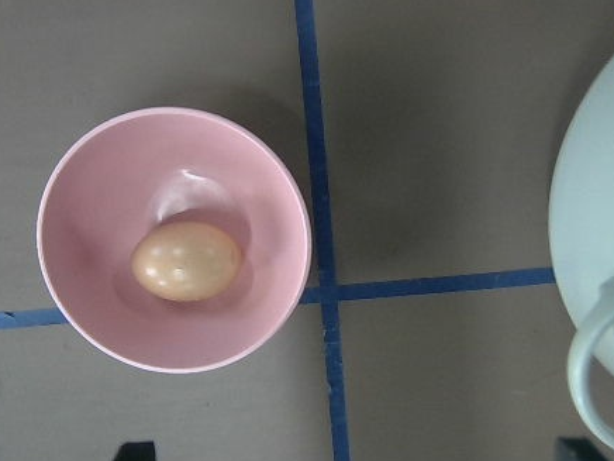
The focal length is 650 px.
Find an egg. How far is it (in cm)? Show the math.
Location: (186, 261)
Opposite edges: (131, 261), (241, 261)
Span in pixels = 241 - 131 = 110 px
Real span: about 5.9 cm
Depth = focal length * real span / span in pixels = 650 * 5.9 / 110 = 34.9 cm
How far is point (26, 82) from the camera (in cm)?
35.8
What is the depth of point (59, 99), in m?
0.36
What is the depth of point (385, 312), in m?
0.39
